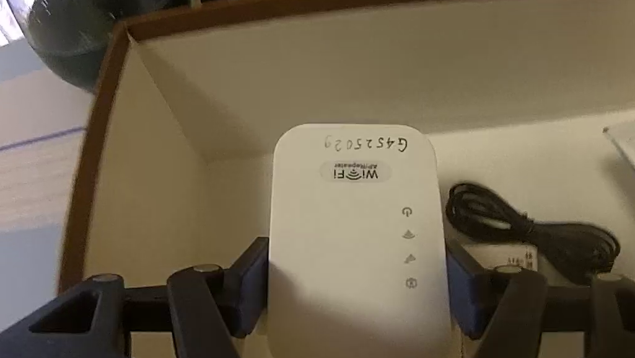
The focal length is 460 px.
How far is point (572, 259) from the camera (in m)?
0.211
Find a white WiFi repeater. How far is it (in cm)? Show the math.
Position in the image: (357, 241)
Edge pixels: (269, 248), (444, 250)
Span in the image = √((444 - 269)² + (250 - 248)²) = 175 px
Physical span ≈ 5.3 cm
Depth = focal length × physical span / span in the image = 460 × 5.3 / 175 = 13.9 cm
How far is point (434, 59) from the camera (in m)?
0.210
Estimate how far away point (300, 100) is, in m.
0.227
